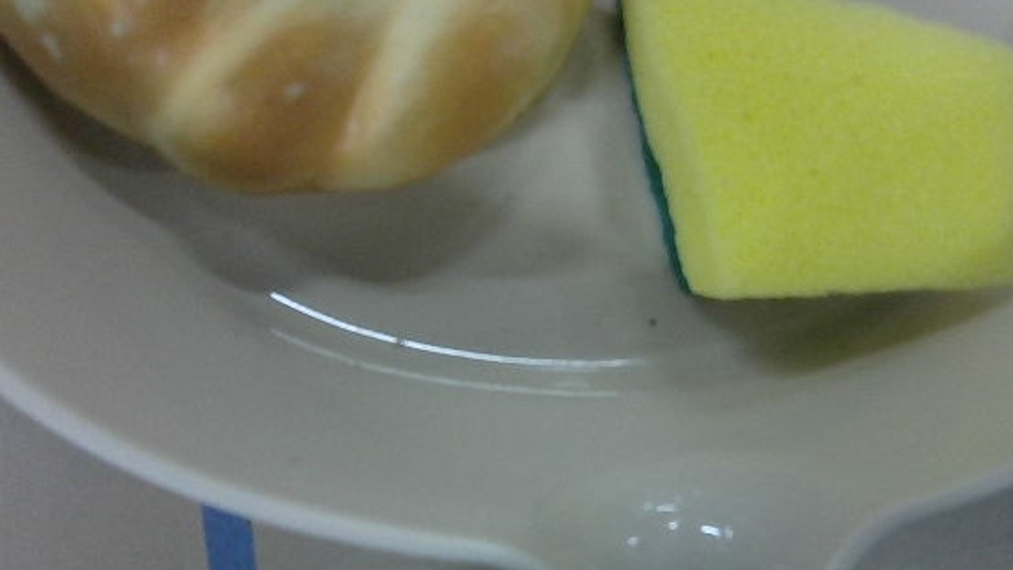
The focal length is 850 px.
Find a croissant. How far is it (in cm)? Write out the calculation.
Pixel: (359, 70)
Endpoints: (26, 63), (561, 63)
Span in the image = 561 − 26 = 535 px
Real span ≈ 9.1 cm
Depth = focal length × real span / span in the image = 850 × 9.1 / 535 = 14.5 cm
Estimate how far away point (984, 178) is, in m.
0.142
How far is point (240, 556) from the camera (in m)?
0.174
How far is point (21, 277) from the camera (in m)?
0.137
